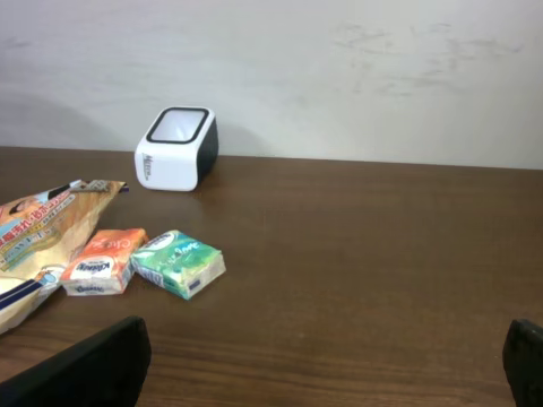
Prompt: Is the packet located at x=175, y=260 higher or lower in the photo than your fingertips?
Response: higher

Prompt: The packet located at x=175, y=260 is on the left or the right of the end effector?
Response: left

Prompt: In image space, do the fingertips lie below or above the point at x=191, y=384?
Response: above

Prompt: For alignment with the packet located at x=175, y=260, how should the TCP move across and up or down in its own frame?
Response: 14.3 cm left; 12.3 cm down

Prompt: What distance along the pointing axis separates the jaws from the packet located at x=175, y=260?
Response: 22.0 cm

